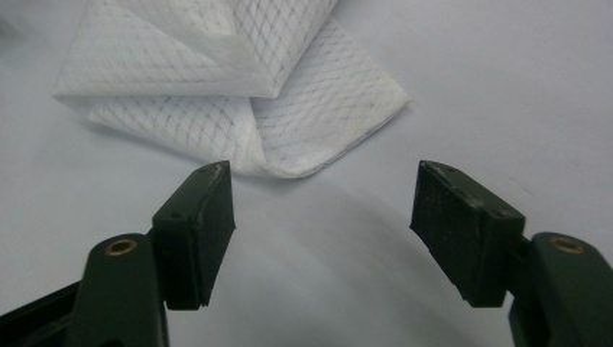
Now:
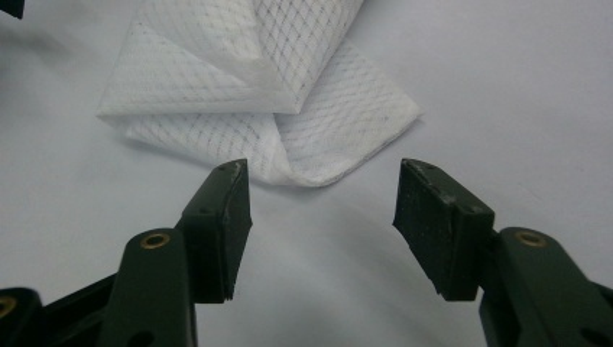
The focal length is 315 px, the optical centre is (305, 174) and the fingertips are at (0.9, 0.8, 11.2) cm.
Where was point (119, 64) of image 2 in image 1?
[77, 38]
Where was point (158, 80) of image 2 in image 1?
[120, 57]
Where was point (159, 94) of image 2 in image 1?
[121, 73]
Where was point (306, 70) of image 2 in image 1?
[285, 50]
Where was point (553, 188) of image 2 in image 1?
[547, 184]
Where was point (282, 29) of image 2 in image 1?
[260, 5]
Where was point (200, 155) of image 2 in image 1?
[168, 142]
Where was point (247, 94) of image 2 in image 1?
[219, 75]
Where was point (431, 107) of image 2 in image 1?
[420, 94]
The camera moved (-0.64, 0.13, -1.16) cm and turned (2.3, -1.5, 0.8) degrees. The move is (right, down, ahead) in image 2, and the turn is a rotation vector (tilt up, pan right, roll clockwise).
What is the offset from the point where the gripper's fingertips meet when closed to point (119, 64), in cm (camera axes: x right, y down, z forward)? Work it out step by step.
In image 1: (77, 38)
Lens distortion: small
With the camera's turn undone = (77, 38) rotated by (-2.3, 1.5, -0.8) degrees = (91, 58)
Disparity in x = 91 − 119 = -28 px
Pixels from centre = 91 − 305 = -214 px
Depth = (focal length × move right − pixels from centre × move ahead) ÷ disparity = (315 × (-0.64) − (-214) × (-1.16)) ÷ (-28) = (-201.6 − 248.24) ÷ (-28) = -449.84 ÷ (-28) = 16.1 cm
Right of the camera = (x − centre x) × depth ÷ focal length = (119 − 305) × 16.1 ÷ 315 = -9.5 cm
Down from the camera = (y − centre y) × depth ÷ focal length = (64 − 174) × 16.1 ÷ 315 = -5.6 cm
Offset = (right, down, depth) − fingertips = (-9.5, -5.6, 16.1) − (0.9, 0.8, 11.2) = (-10.4, -6.4, 4.9) cm
Between the fingers? no
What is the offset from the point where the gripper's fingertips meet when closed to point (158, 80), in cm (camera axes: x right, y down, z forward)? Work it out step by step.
In image 1: (120, 57)
Lens distortion: small
With the camera's turn undone = (120, 57) rotated by (-2.3, 1.5, -0.8) degrees = (132, 75)
Disparity in x = 132 − 158 = -26 px
Pixels from centre = 132 − 305 = -173 px
Depth = (focal length × move right − pixels from centre × move ahead) ÷ disparity = (315 × (-0.64) − (-173) × (-1.16)) ÷ (-26) = (-201.6 − 200.68) ÷ (-26) = -402.28 ÷ (-26) = 15.5 cm
Right of the camera = (x − centre x) × depth ÷ focal length = (158 − 305) × 15.5 ÷ 315 = -7.2 cm
Down from the camera = (y − centre y) × depth ÷ focal length = (80 − 174) × 15.5 ÷ 315 = -4.6 cm
Offset = (right, down, depth) − fingertips = (-7.2, -4.6, 15.5) − (0.9, 0.8, 11.2) = (-8.1, -5.4, 4.3) cm
Between the fingers? no
